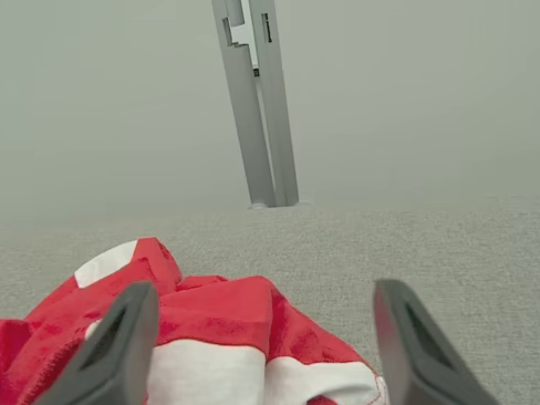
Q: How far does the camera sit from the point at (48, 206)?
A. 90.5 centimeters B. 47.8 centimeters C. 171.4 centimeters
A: A
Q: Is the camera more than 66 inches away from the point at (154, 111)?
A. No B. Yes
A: A
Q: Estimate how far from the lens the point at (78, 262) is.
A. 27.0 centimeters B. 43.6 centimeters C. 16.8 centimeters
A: B
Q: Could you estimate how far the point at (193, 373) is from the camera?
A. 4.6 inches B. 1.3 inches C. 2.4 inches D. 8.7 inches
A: D
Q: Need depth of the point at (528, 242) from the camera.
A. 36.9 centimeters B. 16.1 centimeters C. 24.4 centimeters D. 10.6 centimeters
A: A
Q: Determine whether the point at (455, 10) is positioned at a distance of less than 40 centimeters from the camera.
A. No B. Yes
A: A
